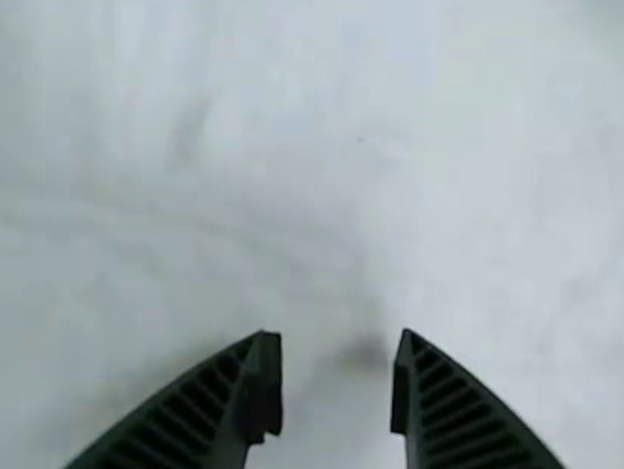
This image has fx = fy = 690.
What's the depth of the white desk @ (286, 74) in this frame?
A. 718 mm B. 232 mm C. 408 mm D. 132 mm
D
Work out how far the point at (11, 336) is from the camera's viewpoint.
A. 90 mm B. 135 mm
B
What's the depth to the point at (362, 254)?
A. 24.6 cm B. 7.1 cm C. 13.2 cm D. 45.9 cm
C
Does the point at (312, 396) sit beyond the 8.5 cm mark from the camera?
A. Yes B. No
A
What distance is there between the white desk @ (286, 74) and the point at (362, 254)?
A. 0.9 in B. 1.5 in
B
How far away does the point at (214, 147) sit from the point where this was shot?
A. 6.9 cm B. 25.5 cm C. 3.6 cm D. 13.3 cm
D
